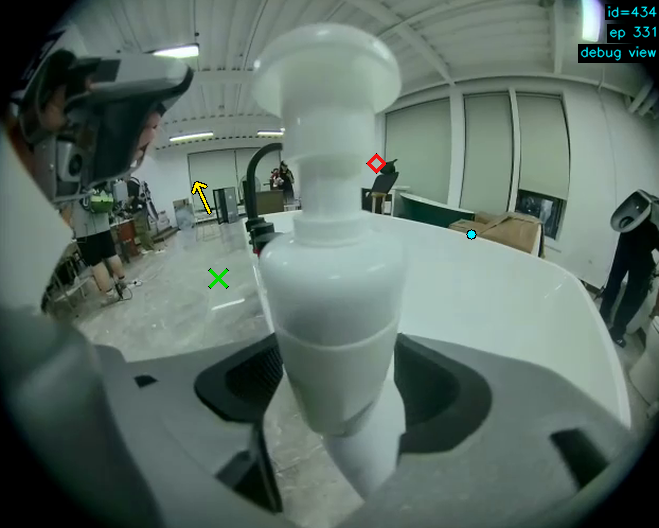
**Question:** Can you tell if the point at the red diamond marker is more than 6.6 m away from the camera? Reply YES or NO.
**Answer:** NO

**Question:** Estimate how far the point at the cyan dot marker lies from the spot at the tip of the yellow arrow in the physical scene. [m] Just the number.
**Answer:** 7.16

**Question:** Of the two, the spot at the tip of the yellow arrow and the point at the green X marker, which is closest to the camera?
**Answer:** point at the green X marker

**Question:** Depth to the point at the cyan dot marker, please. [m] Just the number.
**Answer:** 1.11

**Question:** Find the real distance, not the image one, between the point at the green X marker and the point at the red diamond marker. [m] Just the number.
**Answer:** 3.97

